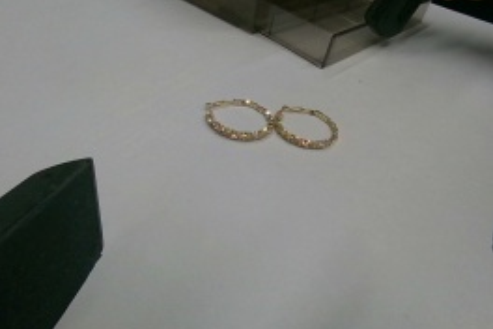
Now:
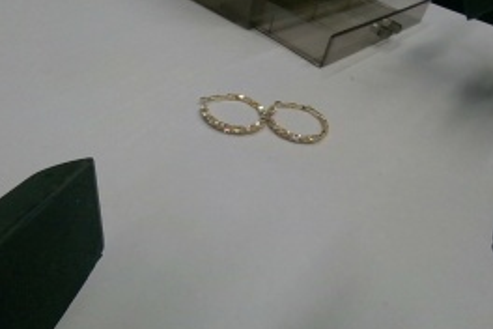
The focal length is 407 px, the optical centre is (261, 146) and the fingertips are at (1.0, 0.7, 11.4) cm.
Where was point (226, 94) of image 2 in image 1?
[232, 99]
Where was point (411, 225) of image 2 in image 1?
[424, 232]
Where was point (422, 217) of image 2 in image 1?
[435, 224]
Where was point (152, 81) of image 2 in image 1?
[155, 87]
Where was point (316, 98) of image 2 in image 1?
[323, 102]
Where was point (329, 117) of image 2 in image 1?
[338, 121]
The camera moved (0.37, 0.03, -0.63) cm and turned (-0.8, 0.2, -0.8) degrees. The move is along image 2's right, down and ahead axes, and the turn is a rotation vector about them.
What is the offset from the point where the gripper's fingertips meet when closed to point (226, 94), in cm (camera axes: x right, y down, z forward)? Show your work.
In image 1: (232, 99)
Lens distortion: small
Corrected for the turn = (232, 99) rotated by (0.8, -0.2, 0.8) degrees = (231, 93)
Disparity in x = 231 - 226 = 5 px, too small to triangulate
Estimated depth ≈ 29.3 cm
Right of the camera = (x - centre x) · depth / focal length = (226 - 261) · 29.3 / 407 = -2.5 cm
Down from the camera = (y - centre y) · depth / focal length = (94 - 146) · 29.3 / 407 = -3.7 cm
From the fingertips = (right, down, depth) - fingertips = (-2.5, -3.7, 29.3) - (1.0, 0.7, 11.4) = (-3.5, -4.4, 17.9) cm
Between the fingers? no
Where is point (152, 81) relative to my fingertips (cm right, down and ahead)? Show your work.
In image 1: (155, 87)
Lens distortion: small
Corrected for the turn = (155, 87) rotated by (0.8, -0.2, 0.8) degrees = (154, 80)
Disparity in x = 154 - 152 = 2 px, too small to triangulate
Estimated depth ≈ 28.7 cm
Right of the camera = (x - centre x) · depth / focal length = (152 - 261) · 28.7 / 407 = -7.7 cm
Down from the camera = (y - centre y) · depth / focal length = (81 - 146) · 28.7 / 407 = -4.6 cm
From the fingertips = (right, down, depth) - fingertips = (-7.7, -4.6, 28.7) - (1.0, 0.7, 11.4) = (-8.7, -5.3, 17.3) cm
Between the fingers? no
